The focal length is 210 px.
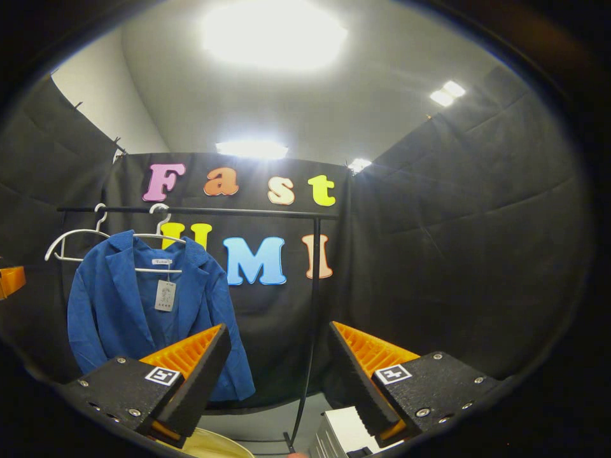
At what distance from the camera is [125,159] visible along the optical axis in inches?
37.21

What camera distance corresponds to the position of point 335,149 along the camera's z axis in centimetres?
299.6

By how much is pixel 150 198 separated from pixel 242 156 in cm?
69.9

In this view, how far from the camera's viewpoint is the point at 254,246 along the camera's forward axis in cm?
110.7

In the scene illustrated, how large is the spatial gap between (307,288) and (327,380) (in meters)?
0.79

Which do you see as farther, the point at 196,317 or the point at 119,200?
the point at 119,200

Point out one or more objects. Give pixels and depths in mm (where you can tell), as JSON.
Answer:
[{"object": "hamper", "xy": [217, 445]}, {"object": "jacket", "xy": [125, 312], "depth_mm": 272}]

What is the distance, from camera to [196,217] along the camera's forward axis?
3.457 ft

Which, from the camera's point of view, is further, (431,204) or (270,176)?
(270,176)

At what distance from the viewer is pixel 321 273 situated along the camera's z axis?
46.37 inches

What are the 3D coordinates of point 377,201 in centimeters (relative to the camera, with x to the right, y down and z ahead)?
(43.3, -18.7, 116.2)

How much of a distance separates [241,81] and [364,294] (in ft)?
8.12

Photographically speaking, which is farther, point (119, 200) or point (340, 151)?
point (340, 151)

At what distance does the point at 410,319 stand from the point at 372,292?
317mm

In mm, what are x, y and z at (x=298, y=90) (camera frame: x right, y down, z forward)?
(-17, -1782, 1800)

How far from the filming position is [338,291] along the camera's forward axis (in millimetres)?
1184

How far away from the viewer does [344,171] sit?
151.6 cm

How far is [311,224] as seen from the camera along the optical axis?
1.27m
